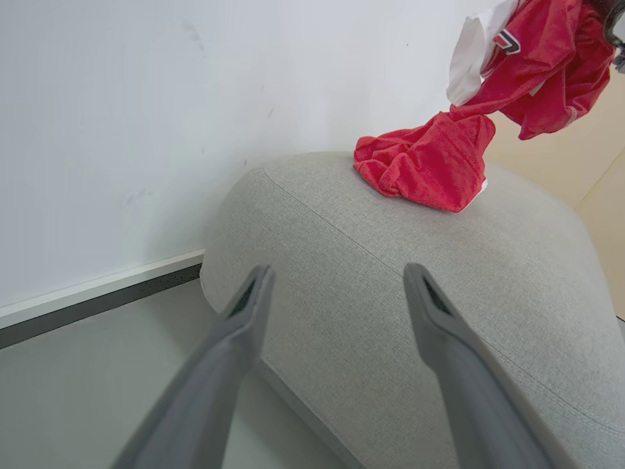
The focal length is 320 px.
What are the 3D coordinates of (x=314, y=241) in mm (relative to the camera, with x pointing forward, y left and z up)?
(365, -3, -9)

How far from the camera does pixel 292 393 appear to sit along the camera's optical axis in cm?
41.9

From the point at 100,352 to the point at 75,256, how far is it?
0.492 ft

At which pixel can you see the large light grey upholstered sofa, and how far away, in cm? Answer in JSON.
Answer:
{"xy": [357, 317], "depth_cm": 33.2}

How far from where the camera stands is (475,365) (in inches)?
2.63

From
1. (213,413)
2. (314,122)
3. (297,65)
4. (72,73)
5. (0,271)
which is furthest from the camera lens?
(314,122)

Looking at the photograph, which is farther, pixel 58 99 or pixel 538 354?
pixel 58 99

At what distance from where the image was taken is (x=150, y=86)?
0.413 metres

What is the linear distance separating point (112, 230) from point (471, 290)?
0.498 meters

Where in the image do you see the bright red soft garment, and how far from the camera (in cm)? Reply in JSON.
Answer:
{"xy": [429, 166], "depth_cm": 41.5}

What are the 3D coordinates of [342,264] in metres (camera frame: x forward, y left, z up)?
(0.347, -0.033, -0.033)

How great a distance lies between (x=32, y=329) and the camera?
46.5 centimetres

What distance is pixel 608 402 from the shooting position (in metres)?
0.262

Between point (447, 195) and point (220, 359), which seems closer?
point (220, 359)

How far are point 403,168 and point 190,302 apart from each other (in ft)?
1.530

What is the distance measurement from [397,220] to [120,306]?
49.7 cm

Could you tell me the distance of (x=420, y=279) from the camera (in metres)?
0.095

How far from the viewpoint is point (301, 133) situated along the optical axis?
0.677 meters

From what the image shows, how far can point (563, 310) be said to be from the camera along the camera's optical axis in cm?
32.8
